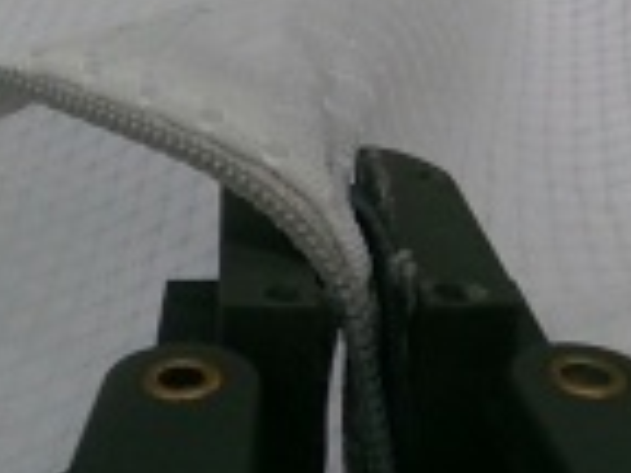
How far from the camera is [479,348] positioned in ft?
0.26

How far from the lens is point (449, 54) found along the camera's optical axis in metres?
0.23

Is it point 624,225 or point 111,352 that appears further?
point 624,225

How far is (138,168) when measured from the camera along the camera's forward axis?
204 mm

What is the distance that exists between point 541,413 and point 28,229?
0.14 metres

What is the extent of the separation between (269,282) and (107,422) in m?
0.02

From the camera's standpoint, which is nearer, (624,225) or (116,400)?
(116,400)

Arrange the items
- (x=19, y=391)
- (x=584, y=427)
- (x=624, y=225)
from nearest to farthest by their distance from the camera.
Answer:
(x=584, y=427) < (x=19, y=391) < (x=624, y=225)

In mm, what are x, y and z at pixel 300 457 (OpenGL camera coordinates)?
(-1, -18, -80)

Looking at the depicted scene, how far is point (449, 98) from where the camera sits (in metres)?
0.22

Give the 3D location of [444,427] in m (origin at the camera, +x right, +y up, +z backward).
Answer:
(0.011, -0.016, -0.080)

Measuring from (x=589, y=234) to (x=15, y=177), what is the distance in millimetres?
120

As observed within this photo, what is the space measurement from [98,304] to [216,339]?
101 millimetres

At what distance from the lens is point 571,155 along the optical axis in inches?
8.41

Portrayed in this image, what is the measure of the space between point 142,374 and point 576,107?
17.5cm

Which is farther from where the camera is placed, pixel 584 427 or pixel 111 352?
pixel 111 352

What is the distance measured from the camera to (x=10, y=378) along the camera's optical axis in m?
0.17

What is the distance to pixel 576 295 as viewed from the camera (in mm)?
185

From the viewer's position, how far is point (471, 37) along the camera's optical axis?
0.24 meters

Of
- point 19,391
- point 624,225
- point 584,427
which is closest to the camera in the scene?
point 584,427

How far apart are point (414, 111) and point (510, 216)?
0.03 meters

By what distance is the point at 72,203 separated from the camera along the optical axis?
0.643ft

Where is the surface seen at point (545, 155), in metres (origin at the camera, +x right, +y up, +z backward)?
(0.051, 0.018, -0.213)
